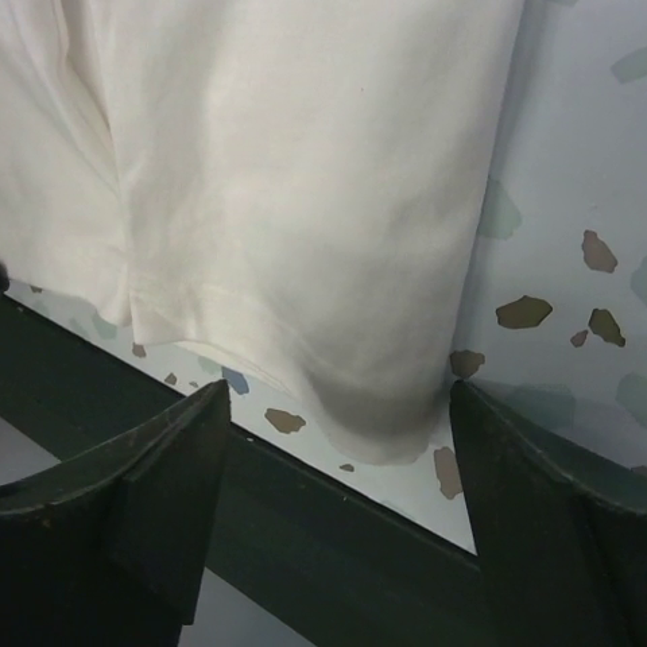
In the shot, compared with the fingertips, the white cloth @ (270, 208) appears higher.
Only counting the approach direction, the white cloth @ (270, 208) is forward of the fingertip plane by 1.8 inches.
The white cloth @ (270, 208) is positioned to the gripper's left.
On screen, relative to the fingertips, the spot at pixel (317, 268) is higher.
